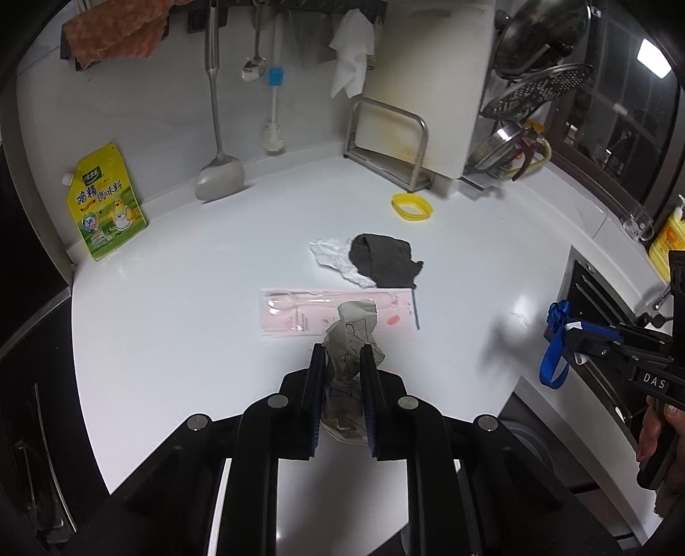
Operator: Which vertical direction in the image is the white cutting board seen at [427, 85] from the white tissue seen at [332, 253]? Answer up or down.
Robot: up
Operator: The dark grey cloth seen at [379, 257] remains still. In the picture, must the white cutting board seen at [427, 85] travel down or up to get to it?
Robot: down
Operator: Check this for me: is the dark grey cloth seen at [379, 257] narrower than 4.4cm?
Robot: Nope.
